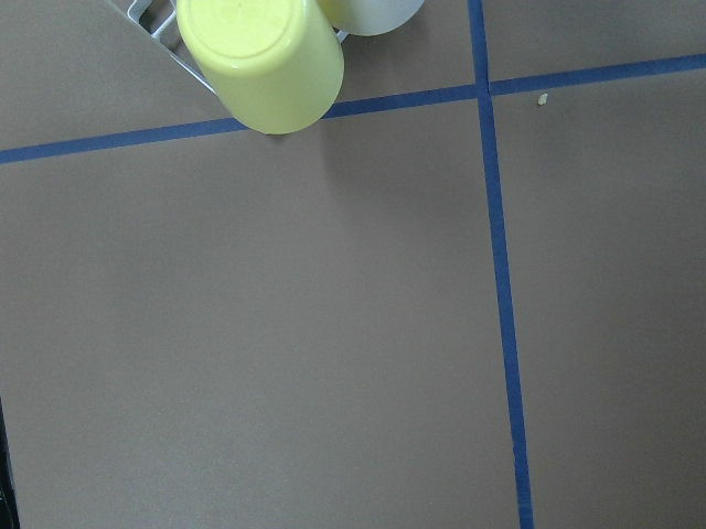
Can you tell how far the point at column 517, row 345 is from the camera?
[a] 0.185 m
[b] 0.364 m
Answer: b
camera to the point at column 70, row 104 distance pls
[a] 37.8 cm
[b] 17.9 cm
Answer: a
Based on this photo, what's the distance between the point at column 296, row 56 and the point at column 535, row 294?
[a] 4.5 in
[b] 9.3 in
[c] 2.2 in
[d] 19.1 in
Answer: b
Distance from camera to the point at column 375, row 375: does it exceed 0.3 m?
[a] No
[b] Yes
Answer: b
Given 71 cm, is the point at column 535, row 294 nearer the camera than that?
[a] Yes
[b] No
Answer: a
